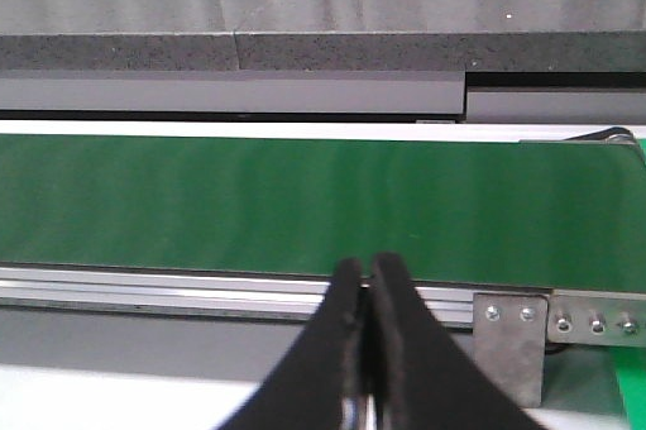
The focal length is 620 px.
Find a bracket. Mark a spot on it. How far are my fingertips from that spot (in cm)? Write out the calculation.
Where the fingertips would meet: at (378, 305), depth ≈ 11.7 cm
Bracket: at (508, 320), depth ≈ 29.3 cm
Forward = object depth - fingertip depth = 29.3 - 11.7 = 17.6 cm
Right of the fingertips ≈ 6.5 cm
Down from the fingertips ≈ 5.5 cm
Distance = sqrt(forward^2 + right^2 + down^2) = sqrt(17.6^2 + 6.5^2 + 5.5^2) = 19.6 cm
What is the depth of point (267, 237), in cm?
33.6
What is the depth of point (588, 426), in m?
0.305
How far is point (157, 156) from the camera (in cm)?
42.6
